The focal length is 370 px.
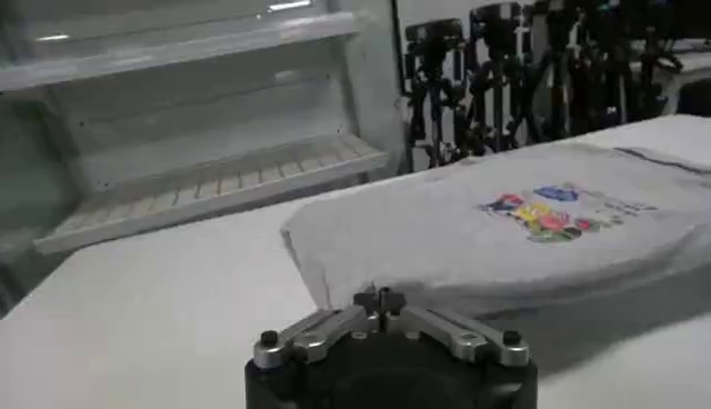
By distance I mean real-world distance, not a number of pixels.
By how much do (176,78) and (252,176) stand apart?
423 millimetres

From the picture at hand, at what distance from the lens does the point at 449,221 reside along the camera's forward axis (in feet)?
1.629

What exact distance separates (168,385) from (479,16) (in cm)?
125.7

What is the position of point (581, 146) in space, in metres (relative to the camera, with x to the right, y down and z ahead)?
(0.410, -0.115, 0.664)

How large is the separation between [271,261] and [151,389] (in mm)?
199

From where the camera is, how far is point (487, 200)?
1.753 ft

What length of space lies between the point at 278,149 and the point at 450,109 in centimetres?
58.4

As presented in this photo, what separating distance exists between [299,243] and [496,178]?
338 mm

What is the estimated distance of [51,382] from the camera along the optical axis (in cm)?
33.3

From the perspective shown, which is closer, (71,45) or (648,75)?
(71,45)

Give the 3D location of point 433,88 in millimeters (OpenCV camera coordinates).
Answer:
(245, -384, 1162)

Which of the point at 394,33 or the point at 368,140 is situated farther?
the point at 368,140

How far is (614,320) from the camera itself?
0.980 feet

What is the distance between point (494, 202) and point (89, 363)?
1.683ft

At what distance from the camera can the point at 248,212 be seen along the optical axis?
63.8 centimetres

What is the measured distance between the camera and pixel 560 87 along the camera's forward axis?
131.9 cm

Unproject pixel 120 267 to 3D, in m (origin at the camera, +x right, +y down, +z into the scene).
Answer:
(-0.339, 0.083, 0.522)

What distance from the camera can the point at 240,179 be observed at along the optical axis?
1.053 m

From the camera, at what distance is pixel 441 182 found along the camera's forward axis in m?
0.620

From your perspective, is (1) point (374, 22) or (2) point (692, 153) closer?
(2) point (692, 153)

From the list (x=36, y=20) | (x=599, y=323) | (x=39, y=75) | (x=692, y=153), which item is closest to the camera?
(x=599, y=323)

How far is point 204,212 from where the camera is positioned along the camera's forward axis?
3.053 feet

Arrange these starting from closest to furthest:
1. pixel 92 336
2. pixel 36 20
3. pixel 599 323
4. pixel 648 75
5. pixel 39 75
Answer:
pixel 599 323
pixel 92 336
pixel 39 75
pixel 36 20
pixel 648 75
